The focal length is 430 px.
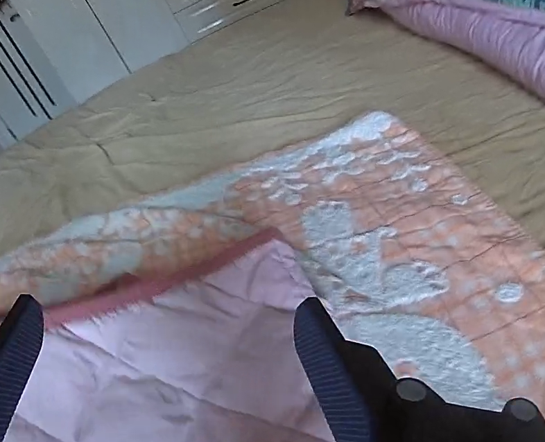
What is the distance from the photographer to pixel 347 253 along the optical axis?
0.43 meters

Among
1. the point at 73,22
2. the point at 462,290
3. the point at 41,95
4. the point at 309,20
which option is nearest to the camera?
the point at 462,290

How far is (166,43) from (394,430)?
2589 millimetres

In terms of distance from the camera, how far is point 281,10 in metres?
1.40

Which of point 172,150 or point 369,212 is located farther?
point 172,150

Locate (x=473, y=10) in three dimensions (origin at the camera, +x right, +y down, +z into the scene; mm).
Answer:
(345, -321, 574)

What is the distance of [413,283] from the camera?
0.38 m

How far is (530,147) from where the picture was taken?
448 mm

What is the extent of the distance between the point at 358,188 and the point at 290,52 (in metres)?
0.62

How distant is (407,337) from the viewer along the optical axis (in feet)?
1.11

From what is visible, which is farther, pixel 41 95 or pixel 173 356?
pixel 41 95

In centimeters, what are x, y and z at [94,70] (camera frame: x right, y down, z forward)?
(-106.1, -93.1, 232.5)

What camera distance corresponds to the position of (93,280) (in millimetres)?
550

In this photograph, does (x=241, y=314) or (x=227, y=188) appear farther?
(x=227, y=188)

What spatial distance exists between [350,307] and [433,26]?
56.4 centimetres

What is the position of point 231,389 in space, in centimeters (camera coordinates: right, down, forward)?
(-2.1, 10.3, 24.6)

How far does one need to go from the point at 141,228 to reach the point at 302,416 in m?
0.44

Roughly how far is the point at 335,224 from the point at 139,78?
120.6 centimetres

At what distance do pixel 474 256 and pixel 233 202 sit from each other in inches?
12.91

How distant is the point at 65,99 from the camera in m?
2.87

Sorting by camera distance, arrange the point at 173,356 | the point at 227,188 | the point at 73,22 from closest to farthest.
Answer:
the point at 173,356 < the point at 227,188 < the point at 73,22

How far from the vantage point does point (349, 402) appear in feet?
0.29

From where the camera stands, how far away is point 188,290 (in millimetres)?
307
